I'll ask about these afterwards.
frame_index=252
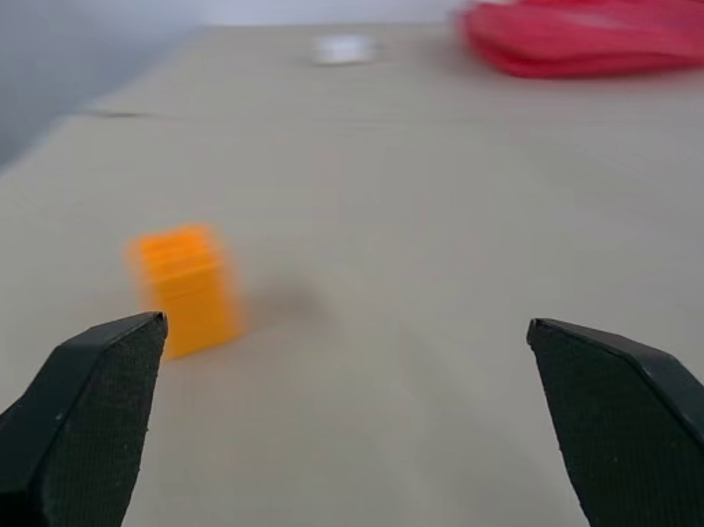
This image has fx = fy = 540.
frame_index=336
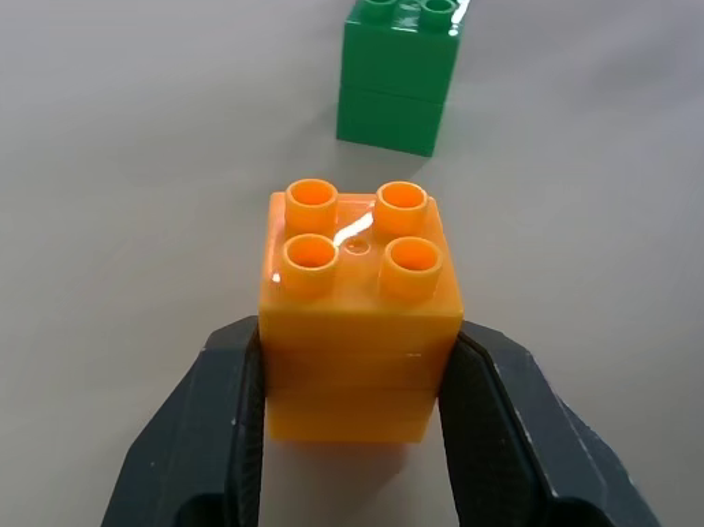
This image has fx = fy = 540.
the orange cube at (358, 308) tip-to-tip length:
1.9 inches
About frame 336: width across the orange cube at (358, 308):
1.2 inches
